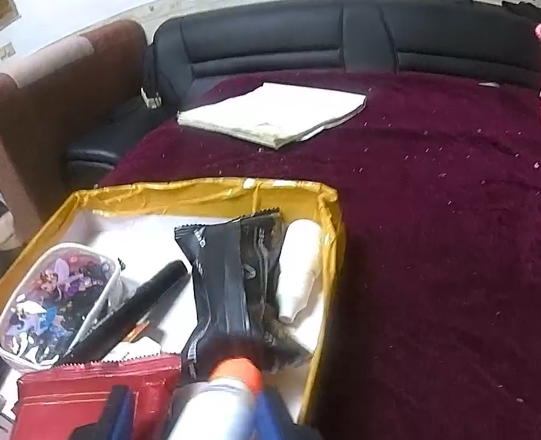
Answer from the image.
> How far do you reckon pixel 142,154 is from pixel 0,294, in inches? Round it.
10in.
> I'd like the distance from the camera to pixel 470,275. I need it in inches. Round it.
8in.
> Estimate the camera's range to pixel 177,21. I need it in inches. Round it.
56in.
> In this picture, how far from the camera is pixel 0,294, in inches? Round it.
8in.
